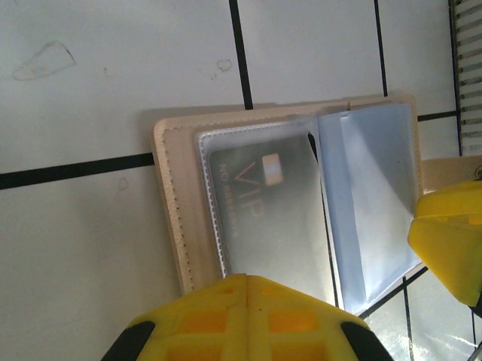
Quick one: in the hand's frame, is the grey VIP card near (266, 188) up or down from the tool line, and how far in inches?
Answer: up 0.8
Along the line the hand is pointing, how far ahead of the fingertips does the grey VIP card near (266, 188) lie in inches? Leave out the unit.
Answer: 1.3
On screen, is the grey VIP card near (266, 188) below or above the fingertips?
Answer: above
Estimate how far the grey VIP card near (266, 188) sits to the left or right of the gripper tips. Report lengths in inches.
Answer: right 0.3
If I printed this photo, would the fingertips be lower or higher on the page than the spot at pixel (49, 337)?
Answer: higher
